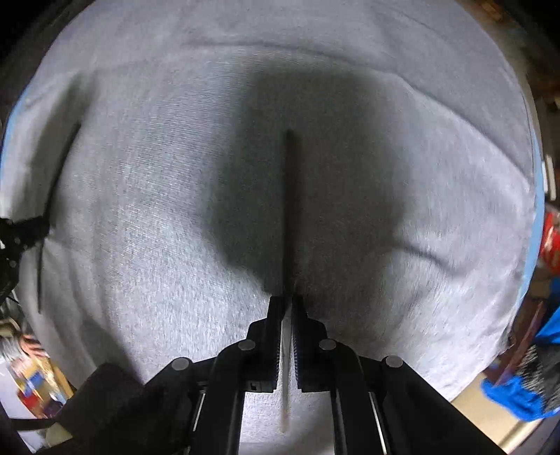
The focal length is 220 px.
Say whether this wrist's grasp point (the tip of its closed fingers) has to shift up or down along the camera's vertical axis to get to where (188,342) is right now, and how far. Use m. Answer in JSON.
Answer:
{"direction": "down", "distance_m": 0.027}

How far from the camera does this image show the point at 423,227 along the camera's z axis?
106 mm

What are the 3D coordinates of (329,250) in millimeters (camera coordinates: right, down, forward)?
(24, 2, 110)

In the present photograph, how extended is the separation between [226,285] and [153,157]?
86 millimetres

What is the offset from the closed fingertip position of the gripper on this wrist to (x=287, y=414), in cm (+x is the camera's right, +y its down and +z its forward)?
(0.2, 10.1, 0.8)

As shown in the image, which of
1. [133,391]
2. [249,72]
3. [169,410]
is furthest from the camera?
[133,391]

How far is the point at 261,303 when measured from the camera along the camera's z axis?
4.58 inches

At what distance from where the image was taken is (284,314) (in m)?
0.117

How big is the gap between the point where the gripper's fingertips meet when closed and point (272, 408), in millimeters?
93

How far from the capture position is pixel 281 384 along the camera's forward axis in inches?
5.00

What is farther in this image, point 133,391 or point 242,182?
point 133,391

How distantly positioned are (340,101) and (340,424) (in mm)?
138

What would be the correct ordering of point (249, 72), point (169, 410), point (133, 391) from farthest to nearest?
1. point (133, 391)
2. point (249, 72)
3. point (169, 410)

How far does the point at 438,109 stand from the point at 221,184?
0.144m

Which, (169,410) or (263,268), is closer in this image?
(169,410)

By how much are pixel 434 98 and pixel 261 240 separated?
0.146 meters

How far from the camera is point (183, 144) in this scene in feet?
0.323

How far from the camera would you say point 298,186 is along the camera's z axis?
0.339ft

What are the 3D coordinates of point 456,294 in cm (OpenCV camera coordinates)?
(12.4, 3.4, 11.5)

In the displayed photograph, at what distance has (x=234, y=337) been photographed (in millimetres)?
121

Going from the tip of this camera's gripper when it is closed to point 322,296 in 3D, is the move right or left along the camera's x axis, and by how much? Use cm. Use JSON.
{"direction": "right", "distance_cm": 2.0}

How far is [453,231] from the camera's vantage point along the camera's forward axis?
10.6 centimetres

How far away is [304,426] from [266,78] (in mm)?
258

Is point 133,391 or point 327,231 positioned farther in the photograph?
point 133,391

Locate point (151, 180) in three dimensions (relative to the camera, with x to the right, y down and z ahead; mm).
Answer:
(-76, -38, 102)

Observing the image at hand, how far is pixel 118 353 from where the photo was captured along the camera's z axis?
0.130 metres

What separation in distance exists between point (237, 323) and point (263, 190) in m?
0.076
